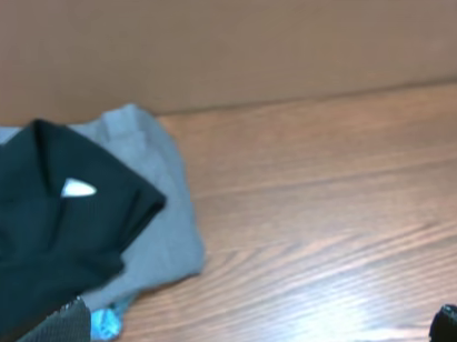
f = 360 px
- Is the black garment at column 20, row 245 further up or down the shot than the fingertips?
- In the shot, the black garment at column 20, row 245 appears further up.
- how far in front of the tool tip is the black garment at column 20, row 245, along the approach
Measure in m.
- Looking down the gripper's axis, the fingertips are behind the black garment at column 20, row 245 by 0.219 m.
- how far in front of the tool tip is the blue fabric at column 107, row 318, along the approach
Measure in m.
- Looking down the gripper's axis, the fingertips are behind the blue fabric at column 107, row 318 by 0.209 m.
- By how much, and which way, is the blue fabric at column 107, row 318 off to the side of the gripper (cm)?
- For the fingers to line up with the blue fabric at column 107, row 318, the hand should shift 16.3 cm left.
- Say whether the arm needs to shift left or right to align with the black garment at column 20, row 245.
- To grasp the black garment at column 20, row 245, the jaws have to slide left.
